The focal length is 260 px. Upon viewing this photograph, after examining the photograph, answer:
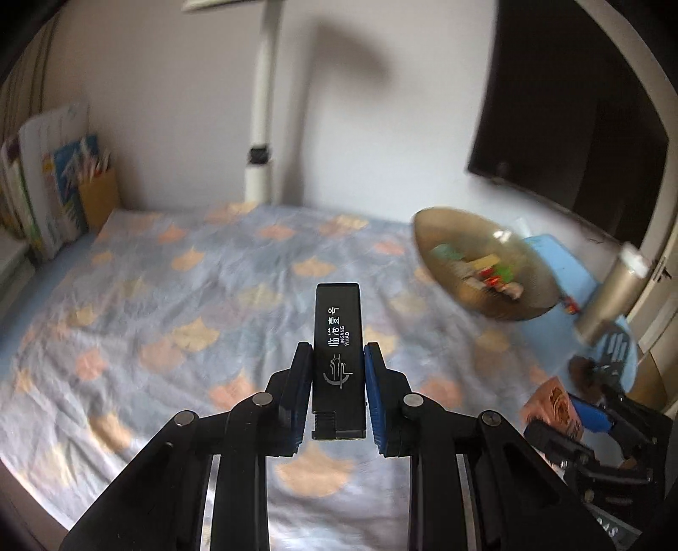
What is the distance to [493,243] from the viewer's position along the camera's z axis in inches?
17.39

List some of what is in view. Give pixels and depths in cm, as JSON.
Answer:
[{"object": "black bar", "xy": [337, 360], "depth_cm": 11.3}]

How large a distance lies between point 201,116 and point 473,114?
50.6cm

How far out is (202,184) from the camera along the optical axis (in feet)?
1.449

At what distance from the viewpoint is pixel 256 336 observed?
10.44 inches

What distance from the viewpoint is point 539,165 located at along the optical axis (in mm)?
328

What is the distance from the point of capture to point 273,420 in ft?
0.235

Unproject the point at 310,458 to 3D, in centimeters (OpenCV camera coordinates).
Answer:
(-2.1, 14.3, 17.7)

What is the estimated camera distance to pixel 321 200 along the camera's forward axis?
1.604 ft

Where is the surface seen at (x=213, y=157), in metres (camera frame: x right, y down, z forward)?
(-0.230, -0.236, 0.411)

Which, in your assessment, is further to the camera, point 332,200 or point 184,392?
point 332,200

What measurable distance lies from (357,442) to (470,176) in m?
0.512

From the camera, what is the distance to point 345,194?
482mm

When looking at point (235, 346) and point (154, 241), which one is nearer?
point (235, 346)

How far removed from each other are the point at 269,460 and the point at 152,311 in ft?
0.725

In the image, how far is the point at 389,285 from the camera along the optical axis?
36.0 centimetres

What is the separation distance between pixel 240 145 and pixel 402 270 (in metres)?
0.361

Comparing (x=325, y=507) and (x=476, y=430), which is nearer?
(x=476, y=430)
